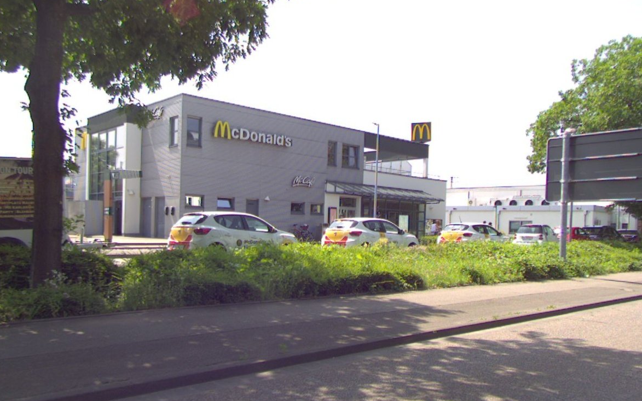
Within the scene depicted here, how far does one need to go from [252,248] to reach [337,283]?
2718 millimetres

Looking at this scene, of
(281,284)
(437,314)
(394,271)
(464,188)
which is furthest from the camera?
(464,188)

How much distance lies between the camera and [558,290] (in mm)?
14606

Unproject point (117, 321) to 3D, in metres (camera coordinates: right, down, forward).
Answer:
(-2.86, 1.64, 7.34)

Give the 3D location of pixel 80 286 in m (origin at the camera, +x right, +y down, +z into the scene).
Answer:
(-3.73, 1.28, 8.07)

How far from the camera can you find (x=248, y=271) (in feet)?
35.1

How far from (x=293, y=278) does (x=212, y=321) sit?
3.14 meters

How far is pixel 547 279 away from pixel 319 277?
377 inches

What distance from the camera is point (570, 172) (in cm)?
2057

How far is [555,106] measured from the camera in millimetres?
32790

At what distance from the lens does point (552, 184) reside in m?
21.3

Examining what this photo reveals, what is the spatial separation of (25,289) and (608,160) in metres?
18.8

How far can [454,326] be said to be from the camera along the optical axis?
8865 mm

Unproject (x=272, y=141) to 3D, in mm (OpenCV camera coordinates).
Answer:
(-3022, -3438, 33556)

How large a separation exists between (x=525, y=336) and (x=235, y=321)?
4.53 metres

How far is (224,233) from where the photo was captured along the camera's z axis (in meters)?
14.1

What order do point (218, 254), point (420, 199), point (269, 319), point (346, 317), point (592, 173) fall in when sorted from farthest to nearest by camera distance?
point (420, 199)
point (592, 173)
point (218, 254)
point (346, 317)
point (269, 319)

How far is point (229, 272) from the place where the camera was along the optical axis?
998 cm

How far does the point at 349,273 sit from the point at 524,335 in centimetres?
398

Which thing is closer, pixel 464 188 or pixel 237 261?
pixel 237 261

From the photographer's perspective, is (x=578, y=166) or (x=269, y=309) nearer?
(x=269, y=309)

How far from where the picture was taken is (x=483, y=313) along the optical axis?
33.4 ft
